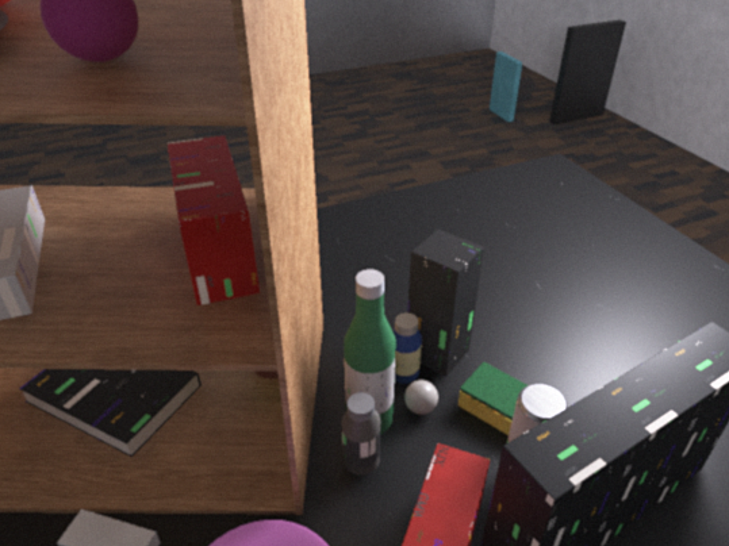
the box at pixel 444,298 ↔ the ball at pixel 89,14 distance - 19.5 inches.
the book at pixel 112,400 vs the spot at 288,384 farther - The book at pixel 112,400.
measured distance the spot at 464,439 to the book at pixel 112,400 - 17.5 inches.
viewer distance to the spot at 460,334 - 32.2 inches.
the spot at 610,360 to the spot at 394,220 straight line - 18.6 inches.
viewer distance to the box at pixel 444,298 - 30.0 inches.
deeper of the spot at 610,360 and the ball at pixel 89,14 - The spot at 610,360.
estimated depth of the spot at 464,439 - 29.8 inches.
